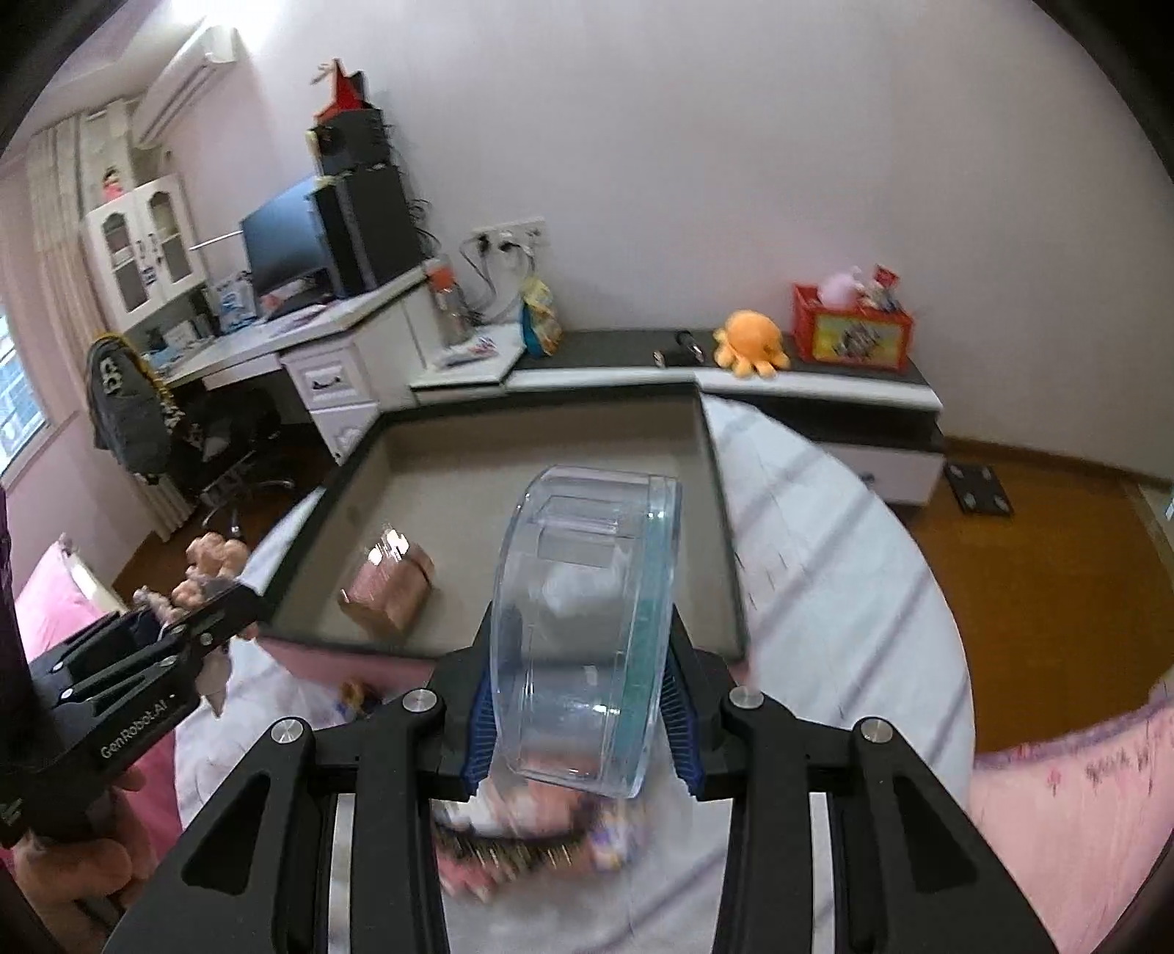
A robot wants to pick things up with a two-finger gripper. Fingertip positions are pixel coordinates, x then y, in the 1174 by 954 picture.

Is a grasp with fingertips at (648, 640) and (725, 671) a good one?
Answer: No

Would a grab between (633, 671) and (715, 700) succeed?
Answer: No

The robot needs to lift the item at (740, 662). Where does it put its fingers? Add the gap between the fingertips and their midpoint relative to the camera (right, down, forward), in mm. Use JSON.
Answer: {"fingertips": [[689, 537], [741, 535]], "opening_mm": 31, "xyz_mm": [78, 19, 250]}

